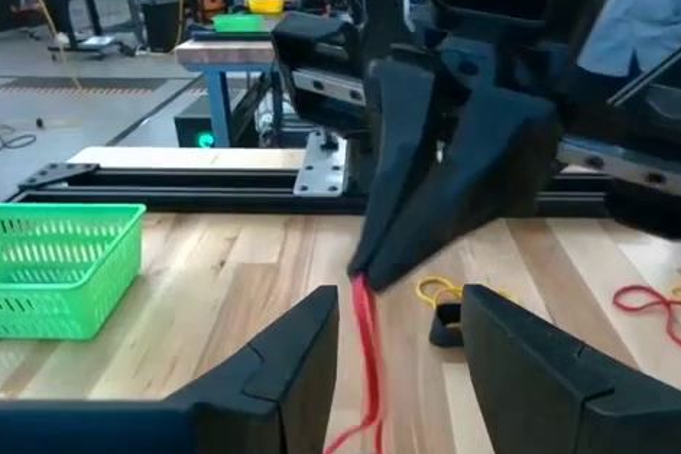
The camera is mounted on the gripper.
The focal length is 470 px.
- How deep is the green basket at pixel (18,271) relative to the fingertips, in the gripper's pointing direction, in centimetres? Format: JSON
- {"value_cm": 26.4}
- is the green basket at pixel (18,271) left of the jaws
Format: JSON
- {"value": true}
